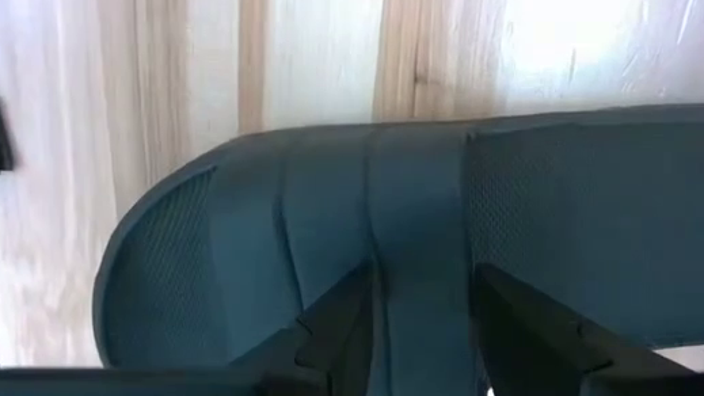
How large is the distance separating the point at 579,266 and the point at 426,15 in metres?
0.086

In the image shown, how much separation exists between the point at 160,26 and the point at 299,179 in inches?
2.84

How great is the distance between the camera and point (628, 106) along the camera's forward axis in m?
0.134

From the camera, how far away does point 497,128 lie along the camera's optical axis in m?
0.118

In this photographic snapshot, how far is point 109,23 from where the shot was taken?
0.140m

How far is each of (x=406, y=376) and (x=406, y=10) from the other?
0.104 meters

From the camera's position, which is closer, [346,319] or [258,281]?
[346,319]

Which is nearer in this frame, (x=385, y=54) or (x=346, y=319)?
(x=346, y=319)

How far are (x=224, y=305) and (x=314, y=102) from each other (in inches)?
2.64

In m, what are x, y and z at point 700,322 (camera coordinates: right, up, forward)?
(0.108, -0.038, 0.128)

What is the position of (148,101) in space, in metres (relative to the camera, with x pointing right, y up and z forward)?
(-0.065, 0.031, 0.147)

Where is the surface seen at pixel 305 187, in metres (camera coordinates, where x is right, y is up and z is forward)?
(-0.011, 0.002, 0.109)

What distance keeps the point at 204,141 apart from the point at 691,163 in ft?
0.487

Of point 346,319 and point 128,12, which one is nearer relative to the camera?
point 346,319

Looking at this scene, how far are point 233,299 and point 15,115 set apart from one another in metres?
0.096

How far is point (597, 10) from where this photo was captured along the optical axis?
12.5 centimetres

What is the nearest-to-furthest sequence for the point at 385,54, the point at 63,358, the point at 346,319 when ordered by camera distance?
the point at 346,319, the point at 385,54, the point at 63,358

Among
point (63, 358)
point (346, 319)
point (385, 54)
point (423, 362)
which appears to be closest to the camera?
point (346, 319)

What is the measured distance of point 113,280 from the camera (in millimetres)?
130

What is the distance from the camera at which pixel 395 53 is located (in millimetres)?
136

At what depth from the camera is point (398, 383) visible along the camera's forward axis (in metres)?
0.112

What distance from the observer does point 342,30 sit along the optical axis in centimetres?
13.5

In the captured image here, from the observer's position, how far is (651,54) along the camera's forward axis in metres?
0.128
